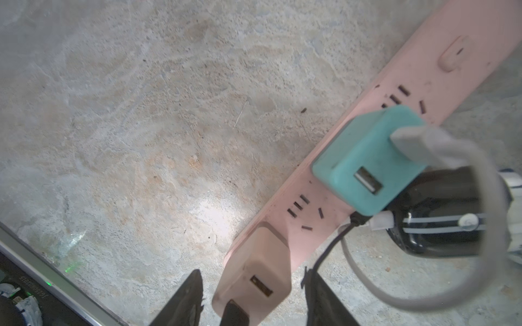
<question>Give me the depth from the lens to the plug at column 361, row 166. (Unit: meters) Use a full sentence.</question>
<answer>The plug at column 361, row 166 appears at a camera distance of 0.074 m.</answer>
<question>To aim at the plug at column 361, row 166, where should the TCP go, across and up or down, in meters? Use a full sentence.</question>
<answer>Getting the TCP in line with the plug at column 361, row 166 takes 0.043 m to the right and 0.057 m up.</answer>
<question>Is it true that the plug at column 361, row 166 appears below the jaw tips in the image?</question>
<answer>No.</answer>
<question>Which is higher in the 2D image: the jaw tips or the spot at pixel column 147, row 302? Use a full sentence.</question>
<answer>In the 2D image, the jaw tips appear higher than the spot at pixel column 147, row 302.</answer>
